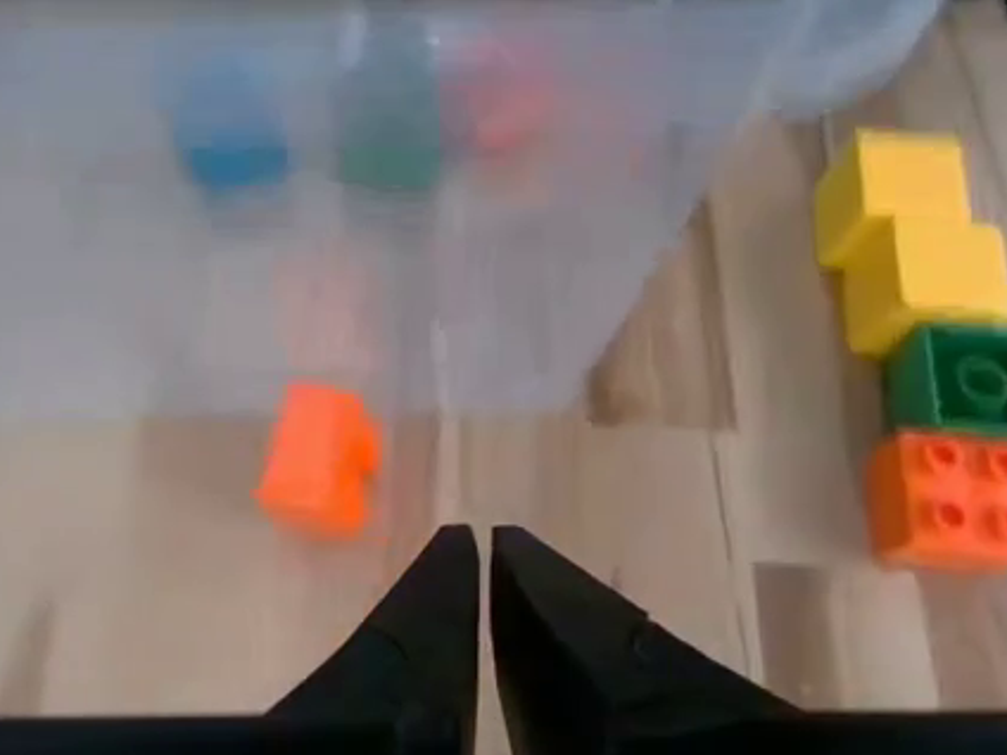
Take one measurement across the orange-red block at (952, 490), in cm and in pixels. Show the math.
Actual size ≈ 3.6 cm
Edge pixels: (952, 435), (952, 570)
Apparent size = 570 - 435 = 135 px
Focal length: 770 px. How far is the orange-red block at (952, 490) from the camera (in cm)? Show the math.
Depth = focal length · actual size / apparent size = 770 · 3.6 / 135 = 20.5 cm
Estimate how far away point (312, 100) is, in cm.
28.2
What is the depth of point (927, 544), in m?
0.197
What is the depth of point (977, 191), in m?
0.262
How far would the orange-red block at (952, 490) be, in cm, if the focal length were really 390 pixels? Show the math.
Depth = focal length · actual size / apparent size = 390 · 3.6 / 135 = 10.4 cm
